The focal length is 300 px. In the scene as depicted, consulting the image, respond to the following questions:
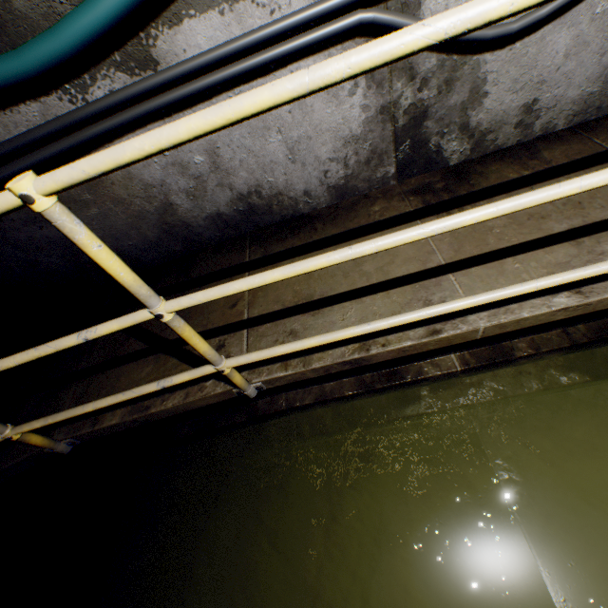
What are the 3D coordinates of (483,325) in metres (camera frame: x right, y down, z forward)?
(0.87, 0.10, 1.48)

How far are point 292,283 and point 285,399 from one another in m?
0.90

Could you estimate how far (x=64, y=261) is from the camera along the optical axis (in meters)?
2.46

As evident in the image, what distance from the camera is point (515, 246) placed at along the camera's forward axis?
170cm

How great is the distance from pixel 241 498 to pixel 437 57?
3.18 m

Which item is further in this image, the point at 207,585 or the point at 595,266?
the point at 207,585

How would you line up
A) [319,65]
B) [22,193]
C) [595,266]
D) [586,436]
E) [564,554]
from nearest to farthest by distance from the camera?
[319,65], [22,193], [595,266], [564,554], [586,436]

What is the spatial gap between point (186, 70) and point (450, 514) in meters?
2.96

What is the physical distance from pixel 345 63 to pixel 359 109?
1.57 metres

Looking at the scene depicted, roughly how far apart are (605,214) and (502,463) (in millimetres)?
1573

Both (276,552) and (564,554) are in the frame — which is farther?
(276,552)

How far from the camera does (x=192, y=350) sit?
1943 millimetres

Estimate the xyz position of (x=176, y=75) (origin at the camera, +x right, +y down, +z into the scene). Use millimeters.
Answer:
(-685, -1225, 1630)

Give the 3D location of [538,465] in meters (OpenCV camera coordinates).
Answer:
(1.44, 1.00, 1.87)

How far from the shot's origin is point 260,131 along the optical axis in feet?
6.53

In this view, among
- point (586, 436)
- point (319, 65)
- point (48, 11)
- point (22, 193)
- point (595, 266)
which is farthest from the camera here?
point (586, 436)

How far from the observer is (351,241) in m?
2.12

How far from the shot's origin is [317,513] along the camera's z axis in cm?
206

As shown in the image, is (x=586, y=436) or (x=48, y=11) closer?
(x=48, y=11)

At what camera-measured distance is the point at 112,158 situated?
27.6 inches

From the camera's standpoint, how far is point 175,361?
6.32 ft

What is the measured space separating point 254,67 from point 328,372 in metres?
1.71

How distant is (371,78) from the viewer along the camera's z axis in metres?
1.83
